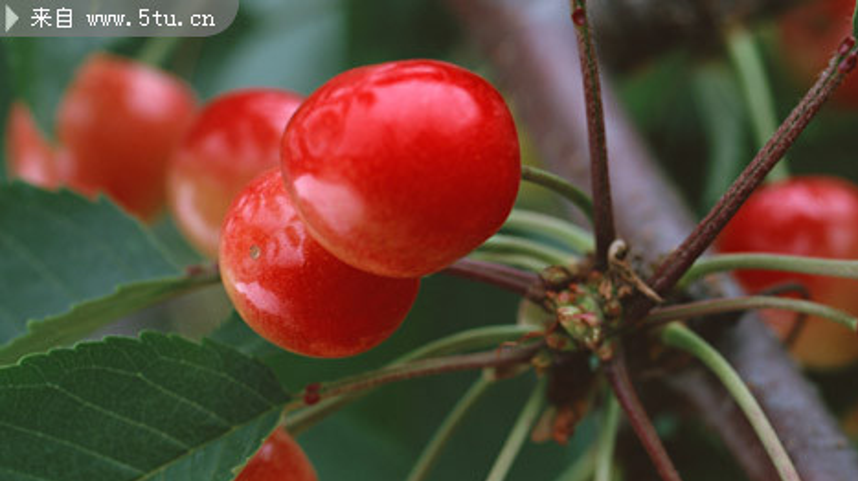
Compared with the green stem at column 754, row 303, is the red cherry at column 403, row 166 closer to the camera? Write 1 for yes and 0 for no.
1
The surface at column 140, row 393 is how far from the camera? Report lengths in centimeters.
17
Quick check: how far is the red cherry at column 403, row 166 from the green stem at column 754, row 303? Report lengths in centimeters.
4
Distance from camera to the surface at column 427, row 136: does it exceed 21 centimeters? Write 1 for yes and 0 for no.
0
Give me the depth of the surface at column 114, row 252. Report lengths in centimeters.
22
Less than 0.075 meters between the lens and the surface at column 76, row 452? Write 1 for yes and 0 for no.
0
